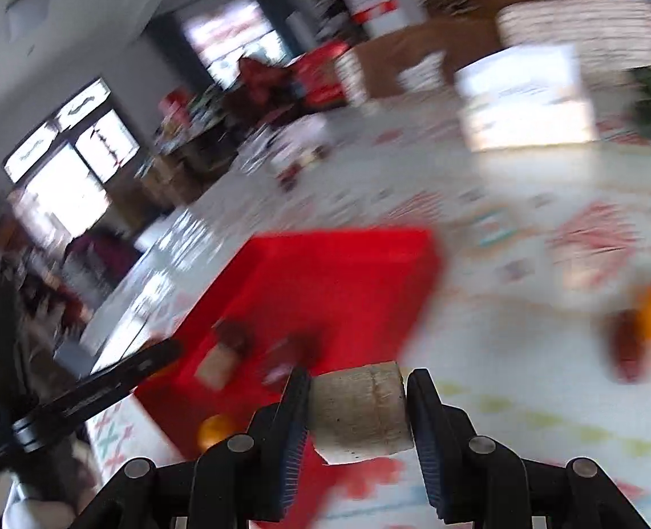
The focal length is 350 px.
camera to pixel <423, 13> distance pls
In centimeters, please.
The depth is 214.8 cm.

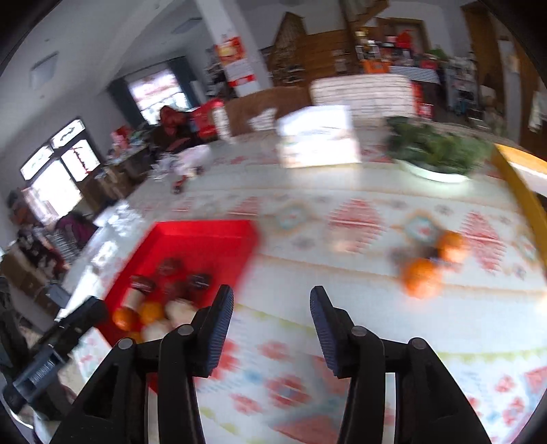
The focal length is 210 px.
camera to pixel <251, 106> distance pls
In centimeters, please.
The depth is 80.7 cm.

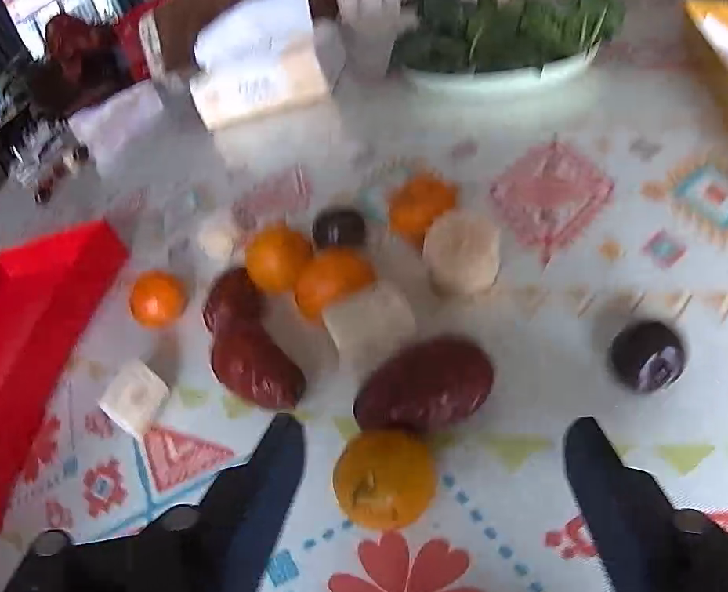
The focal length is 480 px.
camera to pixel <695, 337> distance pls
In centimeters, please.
The depth is 15.5 cm.

